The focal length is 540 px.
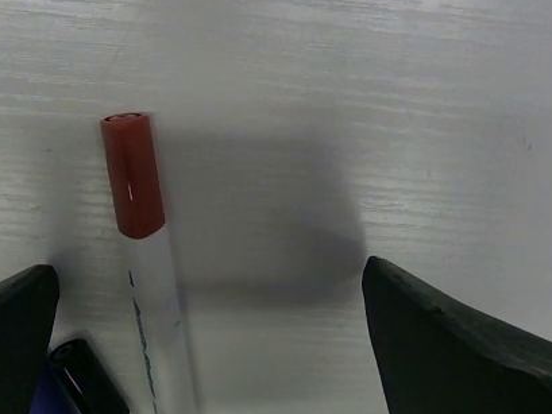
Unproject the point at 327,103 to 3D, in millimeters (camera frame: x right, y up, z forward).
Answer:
(13, 27, 138)

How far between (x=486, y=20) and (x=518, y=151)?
0.037 metres

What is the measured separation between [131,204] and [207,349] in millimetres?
54

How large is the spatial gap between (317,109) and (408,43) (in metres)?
0.027

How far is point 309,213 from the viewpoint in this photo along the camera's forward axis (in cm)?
14.9

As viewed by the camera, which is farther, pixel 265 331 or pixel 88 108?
pixel 265 331

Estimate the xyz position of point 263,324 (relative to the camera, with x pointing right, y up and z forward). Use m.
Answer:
(-0.004, -0.035, 0.160)

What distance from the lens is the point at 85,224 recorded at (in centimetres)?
13.9

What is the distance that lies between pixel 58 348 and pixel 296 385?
0.074 m

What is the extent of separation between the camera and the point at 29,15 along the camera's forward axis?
119 millimetres

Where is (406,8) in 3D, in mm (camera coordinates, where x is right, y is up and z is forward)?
(32, 48, 133)

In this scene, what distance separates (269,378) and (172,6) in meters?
0.112

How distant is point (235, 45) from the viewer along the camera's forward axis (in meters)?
0.129

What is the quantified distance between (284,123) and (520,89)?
6.3cm

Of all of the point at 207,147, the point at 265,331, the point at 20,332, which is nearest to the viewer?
the point at 20,332

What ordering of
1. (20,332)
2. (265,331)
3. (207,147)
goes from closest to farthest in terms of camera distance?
(20,332) → (207,147) → (265,331)

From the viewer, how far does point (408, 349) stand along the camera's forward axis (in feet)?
0.381

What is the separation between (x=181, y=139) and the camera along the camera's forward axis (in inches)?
5.33

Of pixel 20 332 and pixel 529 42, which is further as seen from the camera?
pixel 529 42

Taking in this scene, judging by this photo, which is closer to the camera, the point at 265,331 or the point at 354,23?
the point at 354,23

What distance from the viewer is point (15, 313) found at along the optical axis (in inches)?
4.47

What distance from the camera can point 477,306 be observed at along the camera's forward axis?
0.553 feet

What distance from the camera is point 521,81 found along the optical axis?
0.144 m
